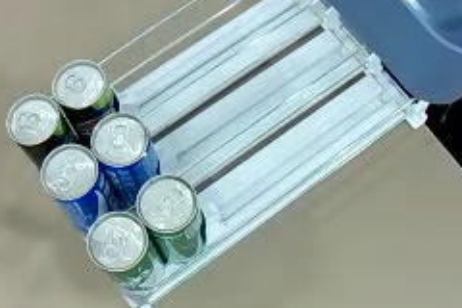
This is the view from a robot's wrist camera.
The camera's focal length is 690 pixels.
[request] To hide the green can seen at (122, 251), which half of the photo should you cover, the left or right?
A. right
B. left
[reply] B. left
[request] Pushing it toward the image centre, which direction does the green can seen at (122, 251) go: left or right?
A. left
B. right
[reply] B. right
